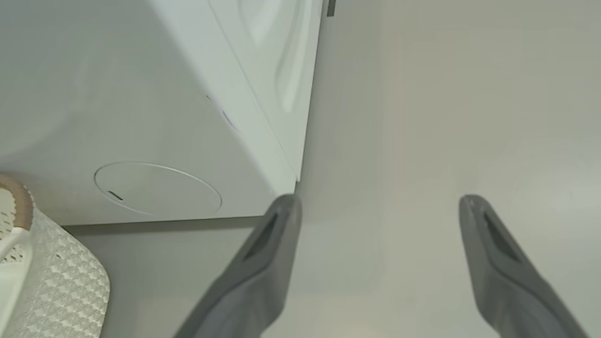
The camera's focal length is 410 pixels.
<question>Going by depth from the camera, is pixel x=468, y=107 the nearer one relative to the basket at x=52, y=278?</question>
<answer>no</answer>
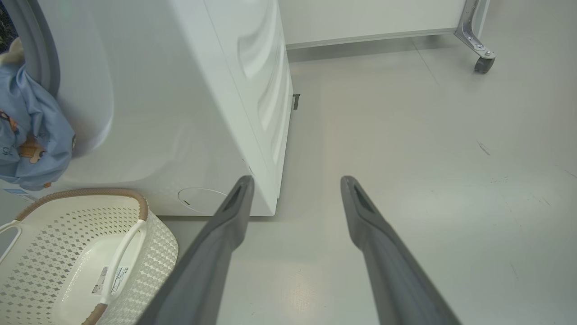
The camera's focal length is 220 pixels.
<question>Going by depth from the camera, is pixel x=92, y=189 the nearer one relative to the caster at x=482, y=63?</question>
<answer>yes</answer>
